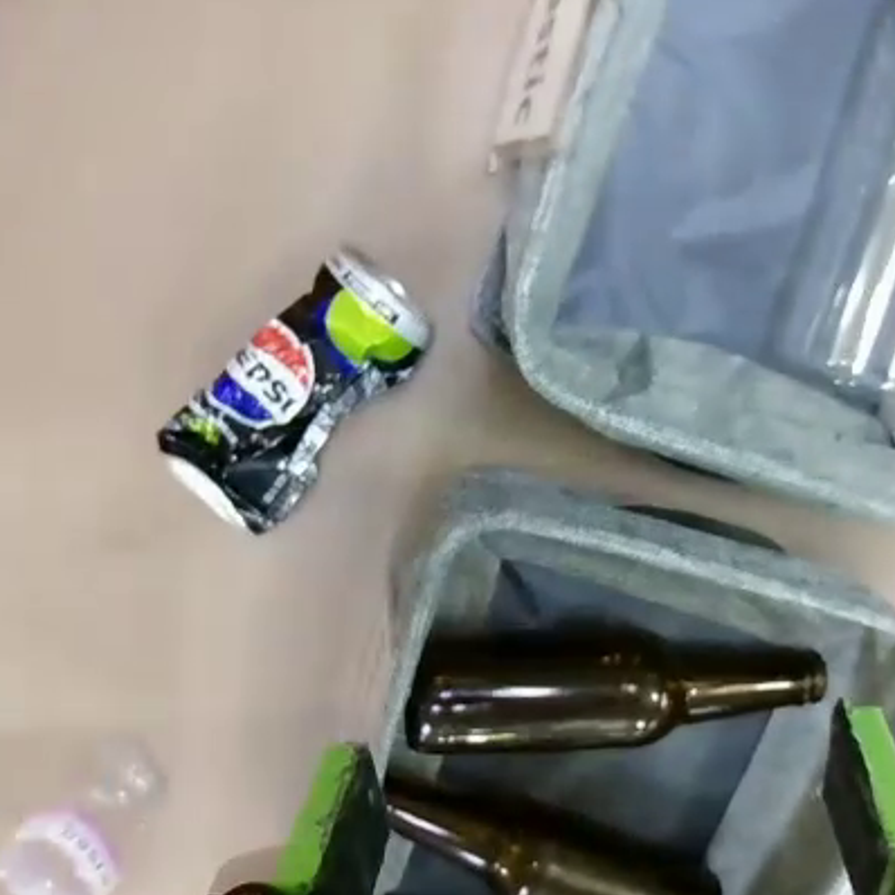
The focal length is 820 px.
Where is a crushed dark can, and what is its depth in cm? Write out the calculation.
Location: (243, 444)
Opposite edges: (200, 495), (404, 288)
Size in pixels = sqrt((404 - 200)^2 + (495 - 288)^2) = 291 px
Real size: about 12.0 cm
Depth = focal length * real size / size in pixels = 820 * 12.0 / 291 = 33.8 cm
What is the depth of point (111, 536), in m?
0.392
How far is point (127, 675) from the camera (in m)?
0.412
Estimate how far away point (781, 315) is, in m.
0.339
